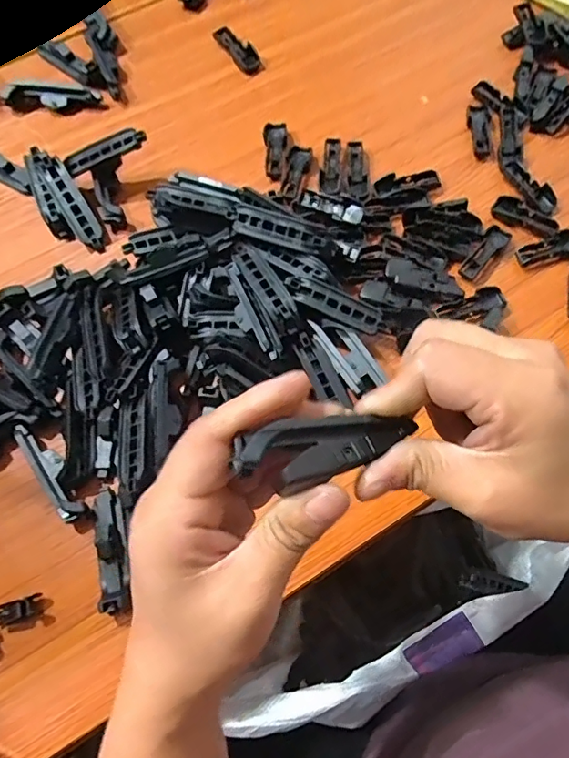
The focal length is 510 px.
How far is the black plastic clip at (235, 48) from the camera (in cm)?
43.1
